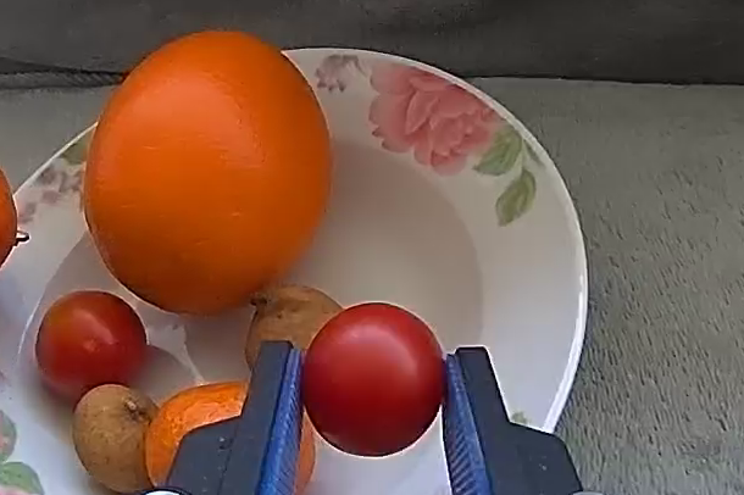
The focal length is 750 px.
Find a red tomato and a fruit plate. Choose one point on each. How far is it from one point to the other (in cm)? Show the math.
Red tomato: at (375, 367), depth ≈ 11.0 cm
Fruit plate: at (450, 218), depth ≈ 19.7 cm
Gap in the image plane ≈ 2.8 cm
Depth gap = 19.7 − 11.0 = 8.7 cm
Distance = √(gap in the image plane² + depth gap²) = √(2.8² + 8.7²) = 9.1 cm
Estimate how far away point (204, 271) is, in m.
0.18
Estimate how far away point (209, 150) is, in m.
0.17
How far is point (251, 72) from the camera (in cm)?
18.6
